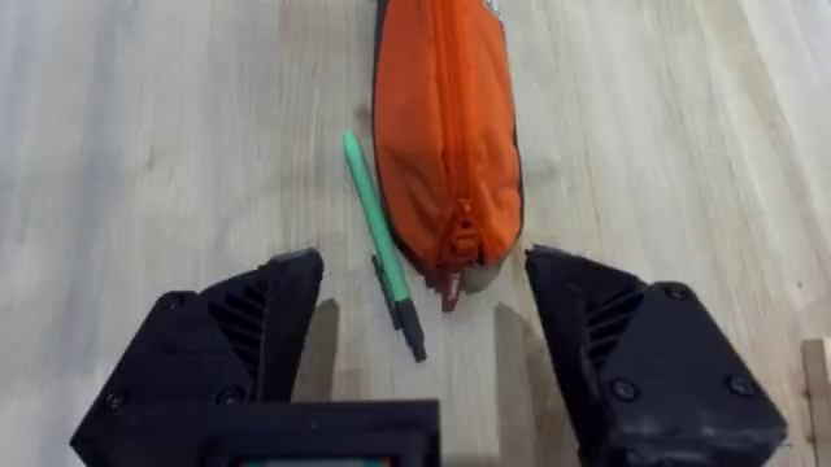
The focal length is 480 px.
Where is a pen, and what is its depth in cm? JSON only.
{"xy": [378, 221], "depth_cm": 28.0}
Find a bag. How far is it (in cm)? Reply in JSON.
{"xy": [448, 130], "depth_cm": 21.7}
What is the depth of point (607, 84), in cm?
34.3
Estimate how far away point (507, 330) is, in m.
0.277
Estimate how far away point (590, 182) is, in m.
0.315
